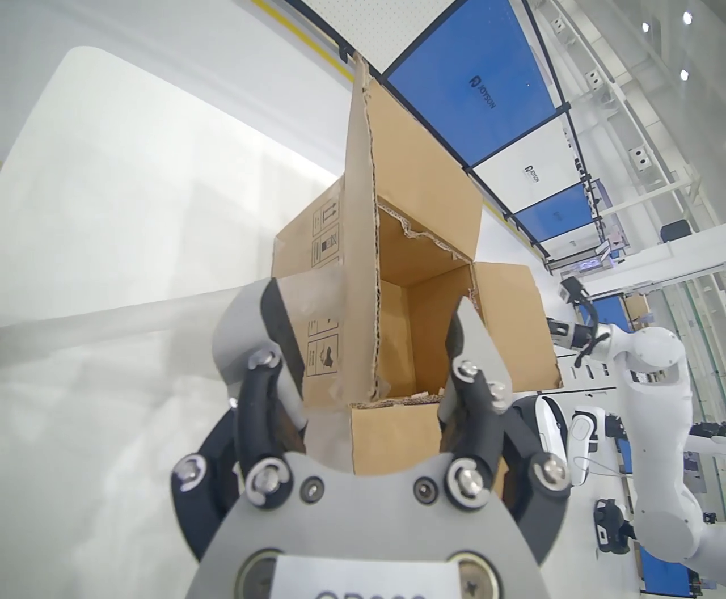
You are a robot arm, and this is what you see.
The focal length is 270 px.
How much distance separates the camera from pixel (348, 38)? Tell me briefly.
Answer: 5.9 ft.
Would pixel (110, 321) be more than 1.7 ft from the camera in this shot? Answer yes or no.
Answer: No
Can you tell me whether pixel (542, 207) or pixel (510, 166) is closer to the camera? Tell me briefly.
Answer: Pixel (510, 166) sits closer.
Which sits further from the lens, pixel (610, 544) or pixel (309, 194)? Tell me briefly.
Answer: Pixel (610, 544) lies farther out.
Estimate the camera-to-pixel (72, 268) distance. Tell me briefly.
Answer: The camera is 0.7 ft from pixel (72, 268).
